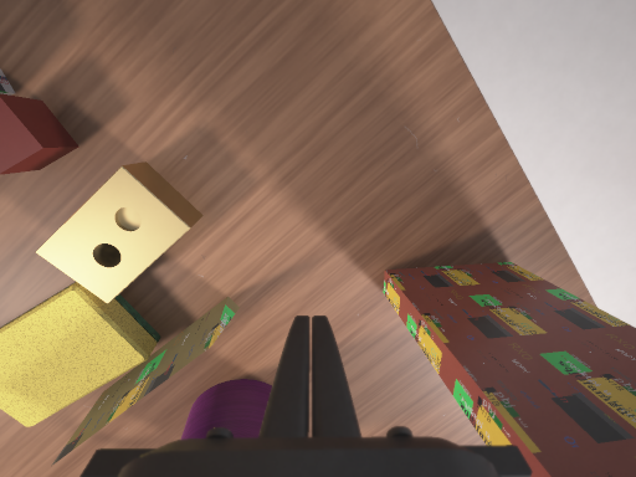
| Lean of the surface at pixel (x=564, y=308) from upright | 0° |
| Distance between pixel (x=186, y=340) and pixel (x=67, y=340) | 73 millimetres |
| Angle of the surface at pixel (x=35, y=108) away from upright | 0° |
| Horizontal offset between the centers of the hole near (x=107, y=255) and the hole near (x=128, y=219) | 26 millimetres |
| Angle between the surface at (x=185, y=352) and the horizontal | 90° |
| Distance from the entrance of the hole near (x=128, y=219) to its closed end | 3 millimetres |
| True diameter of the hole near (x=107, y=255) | 15 millimetres |
